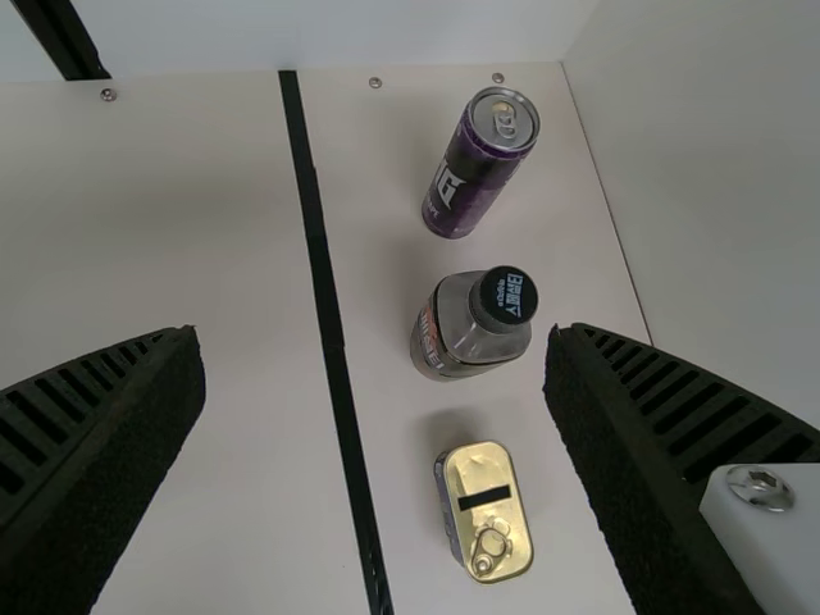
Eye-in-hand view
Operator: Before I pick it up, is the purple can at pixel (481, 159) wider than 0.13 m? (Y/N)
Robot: N
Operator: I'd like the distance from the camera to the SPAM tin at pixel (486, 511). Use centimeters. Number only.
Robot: 38.3
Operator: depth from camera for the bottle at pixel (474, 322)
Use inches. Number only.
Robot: 12.7
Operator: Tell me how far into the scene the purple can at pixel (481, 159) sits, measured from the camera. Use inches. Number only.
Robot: 14.3
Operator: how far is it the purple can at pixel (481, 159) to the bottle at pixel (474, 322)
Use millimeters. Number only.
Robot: 124
